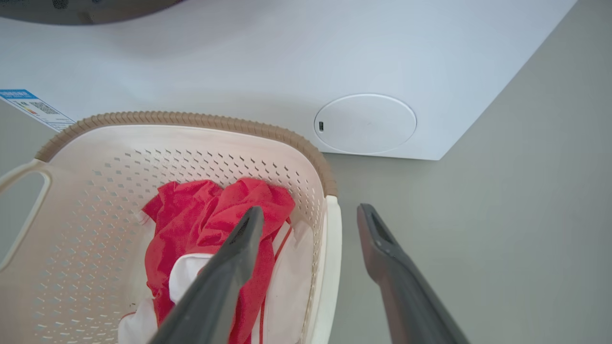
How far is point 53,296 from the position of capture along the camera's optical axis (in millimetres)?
214

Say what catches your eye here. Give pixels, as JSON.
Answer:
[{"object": "round cover", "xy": [365, 123]}]

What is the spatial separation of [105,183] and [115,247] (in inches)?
3.02

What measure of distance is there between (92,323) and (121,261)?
6.7 cm

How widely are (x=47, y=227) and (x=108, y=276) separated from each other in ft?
0.273

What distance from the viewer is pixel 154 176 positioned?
283 millimetres

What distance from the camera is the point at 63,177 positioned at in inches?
8.74

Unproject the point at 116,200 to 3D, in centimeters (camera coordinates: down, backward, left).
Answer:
(1.2, -27.1, 22.2)

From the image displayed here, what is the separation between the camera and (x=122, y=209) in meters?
0.278

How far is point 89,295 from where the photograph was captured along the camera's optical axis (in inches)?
9.53

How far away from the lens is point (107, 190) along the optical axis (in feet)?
0.854

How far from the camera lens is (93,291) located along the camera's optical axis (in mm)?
247

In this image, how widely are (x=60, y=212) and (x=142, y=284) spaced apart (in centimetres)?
11.6

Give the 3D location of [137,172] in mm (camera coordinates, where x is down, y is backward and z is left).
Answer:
(-21, -272, 197)

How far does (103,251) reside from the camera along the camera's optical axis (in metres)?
0.261
